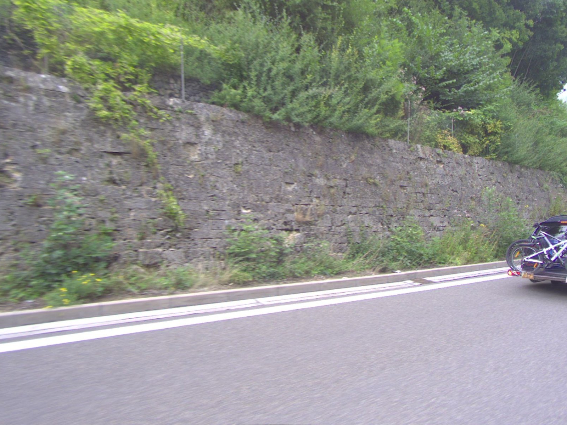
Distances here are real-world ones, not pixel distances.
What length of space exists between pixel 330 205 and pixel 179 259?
164 inches

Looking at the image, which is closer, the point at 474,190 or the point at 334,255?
the point at 334,255

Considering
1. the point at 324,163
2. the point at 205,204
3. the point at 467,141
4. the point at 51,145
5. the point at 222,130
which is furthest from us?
the point at 467,141

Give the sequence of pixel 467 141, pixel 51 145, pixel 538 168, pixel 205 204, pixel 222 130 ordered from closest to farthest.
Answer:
pixel 51 145
pixel 205 204
pixel 222 130
pixel 467 141
pixel 538 168

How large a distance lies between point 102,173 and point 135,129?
3.65 feet

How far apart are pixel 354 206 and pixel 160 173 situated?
522 cm

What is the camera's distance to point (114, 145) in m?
6.62

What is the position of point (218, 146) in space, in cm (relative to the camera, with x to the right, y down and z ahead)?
(-146, -143, 782)

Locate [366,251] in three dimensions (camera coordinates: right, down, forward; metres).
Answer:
(2.14, 0.98, 8.96)

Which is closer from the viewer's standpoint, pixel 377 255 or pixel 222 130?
pixel 222 130

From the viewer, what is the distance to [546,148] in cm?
1893

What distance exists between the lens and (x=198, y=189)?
7.31m

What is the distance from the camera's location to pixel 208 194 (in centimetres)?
745

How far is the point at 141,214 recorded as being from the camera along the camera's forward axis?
658cm

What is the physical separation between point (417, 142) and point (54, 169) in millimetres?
10612

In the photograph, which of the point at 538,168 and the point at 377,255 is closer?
the point at 377,255

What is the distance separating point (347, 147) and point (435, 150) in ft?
14.2

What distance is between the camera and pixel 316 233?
28.6ft

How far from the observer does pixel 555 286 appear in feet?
19.4

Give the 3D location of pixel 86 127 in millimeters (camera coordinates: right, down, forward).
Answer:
(-3669, -1525, 6460)

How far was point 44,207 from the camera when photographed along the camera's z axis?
229 inches

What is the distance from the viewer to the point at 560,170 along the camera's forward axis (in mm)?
19347

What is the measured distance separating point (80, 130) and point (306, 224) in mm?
5137
